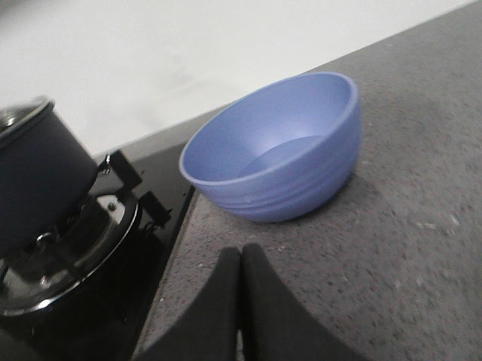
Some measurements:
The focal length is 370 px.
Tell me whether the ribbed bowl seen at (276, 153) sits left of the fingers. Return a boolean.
False
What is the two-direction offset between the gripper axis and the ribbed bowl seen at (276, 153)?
Right by 34 millimeters; down by 35 millimeters
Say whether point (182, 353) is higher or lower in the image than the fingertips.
Lower
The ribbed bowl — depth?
349 millimeters
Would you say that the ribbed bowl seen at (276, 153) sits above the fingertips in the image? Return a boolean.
True
